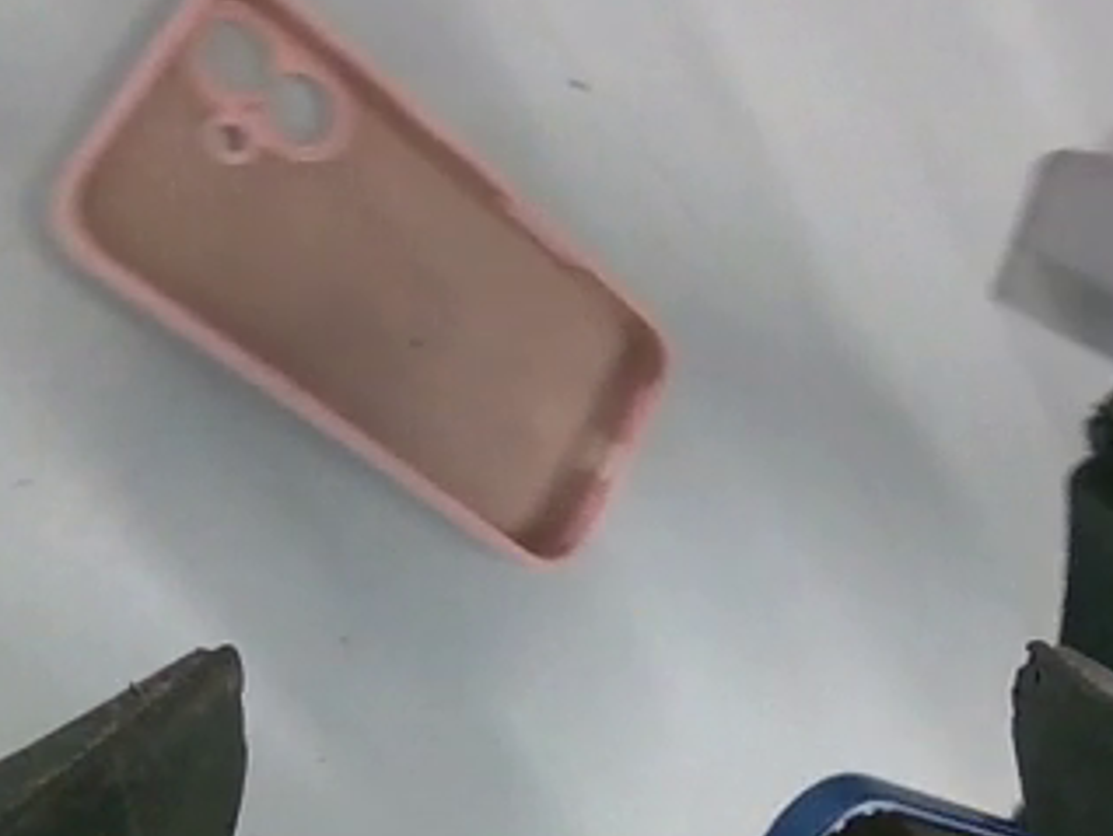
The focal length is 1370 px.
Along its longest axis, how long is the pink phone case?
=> 15.1 centimetres
